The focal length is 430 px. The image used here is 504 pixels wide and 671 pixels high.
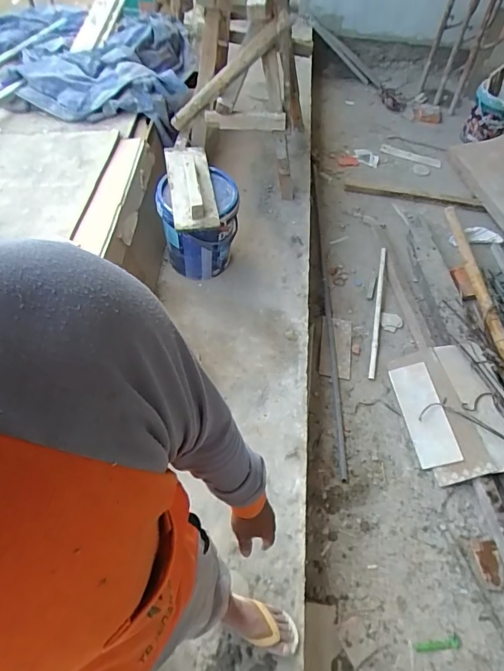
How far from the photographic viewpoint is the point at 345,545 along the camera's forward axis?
1.623 meters

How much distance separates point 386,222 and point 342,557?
6.473 ft

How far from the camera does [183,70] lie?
2.299 m

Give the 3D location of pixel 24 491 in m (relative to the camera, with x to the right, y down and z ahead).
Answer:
(-0.097, 0.067, 0.184)

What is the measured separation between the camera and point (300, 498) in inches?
55.11

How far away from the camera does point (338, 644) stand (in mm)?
1436

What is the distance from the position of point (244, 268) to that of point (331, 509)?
1.094 m

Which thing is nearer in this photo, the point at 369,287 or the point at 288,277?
the point at 288,277

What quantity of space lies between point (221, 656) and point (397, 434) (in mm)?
1121

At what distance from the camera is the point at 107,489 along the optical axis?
219mm

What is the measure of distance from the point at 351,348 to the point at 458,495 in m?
0.793

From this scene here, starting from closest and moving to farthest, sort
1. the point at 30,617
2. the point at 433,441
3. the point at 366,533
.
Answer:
the point at 30,617
the point at 366,533
the point at 433,441

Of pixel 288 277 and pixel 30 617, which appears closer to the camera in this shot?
pixel 30 617

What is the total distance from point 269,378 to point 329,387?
0.461m

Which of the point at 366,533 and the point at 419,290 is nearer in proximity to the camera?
the point at 366,533

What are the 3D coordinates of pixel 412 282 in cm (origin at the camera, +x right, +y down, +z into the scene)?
(89.6, -29.9, 240.4)

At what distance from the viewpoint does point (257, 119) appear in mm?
2039

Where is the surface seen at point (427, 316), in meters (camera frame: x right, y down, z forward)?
(0.937, -0.102, 2.298)

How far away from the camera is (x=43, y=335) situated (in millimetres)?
185

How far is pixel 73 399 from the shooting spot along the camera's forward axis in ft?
0.640

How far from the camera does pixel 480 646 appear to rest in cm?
148.1

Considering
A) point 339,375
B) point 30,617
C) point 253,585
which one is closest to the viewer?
point 30,617

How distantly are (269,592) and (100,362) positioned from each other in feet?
4.240
